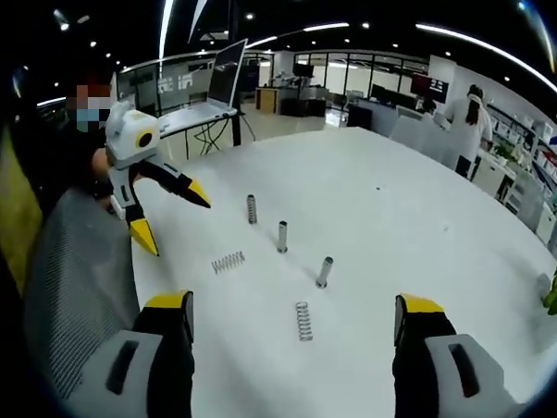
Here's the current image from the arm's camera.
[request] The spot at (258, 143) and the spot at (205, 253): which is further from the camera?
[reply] The spot at (258, 143).
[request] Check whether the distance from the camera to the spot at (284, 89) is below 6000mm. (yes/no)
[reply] Yes.
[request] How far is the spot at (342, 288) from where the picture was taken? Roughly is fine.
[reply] 259mm.
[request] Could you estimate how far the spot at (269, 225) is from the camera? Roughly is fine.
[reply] 367mm.
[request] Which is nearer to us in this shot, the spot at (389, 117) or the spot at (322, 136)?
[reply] The spot at (322, 136).
